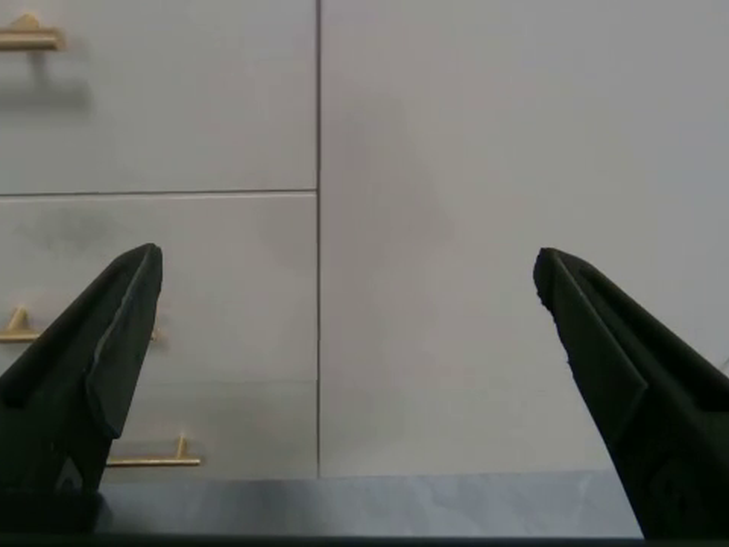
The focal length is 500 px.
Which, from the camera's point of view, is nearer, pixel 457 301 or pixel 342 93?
pixel 342 93

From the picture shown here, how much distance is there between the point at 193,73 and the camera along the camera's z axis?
0.276m

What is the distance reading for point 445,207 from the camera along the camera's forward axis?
371mm

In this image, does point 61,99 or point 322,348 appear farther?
point 322,348

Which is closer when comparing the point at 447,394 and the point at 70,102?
the point at 70,102

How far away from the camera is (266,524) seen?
0.694 metres

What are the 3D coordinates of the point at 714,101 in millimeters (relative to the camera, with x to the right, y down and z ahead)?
(218, -108, 331)

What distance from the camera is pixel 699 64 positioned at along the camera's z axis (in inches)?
12.22

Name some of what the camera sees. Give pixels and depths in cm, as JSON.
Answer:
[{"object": "drawer fronts", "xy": [75, 137], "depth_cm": 29.2}]

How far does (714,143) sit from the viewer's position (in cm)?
35.6

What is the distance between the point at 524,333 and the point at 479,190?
19.2cm

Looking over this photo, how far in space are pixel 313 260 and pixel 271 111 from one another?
130mm

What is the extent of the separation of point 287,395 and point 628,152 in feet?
1.262

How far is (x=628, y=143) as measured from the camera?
34.9 centimetres

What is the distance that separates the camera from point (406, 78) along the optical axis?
0.296m

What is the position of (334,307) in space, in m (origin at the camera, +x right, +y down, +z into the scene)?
(-0.027, 0.031, 0.437)

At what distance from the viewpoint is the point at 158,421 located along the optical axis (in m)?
0.545

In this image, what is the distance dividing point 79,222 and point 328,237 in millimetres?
182
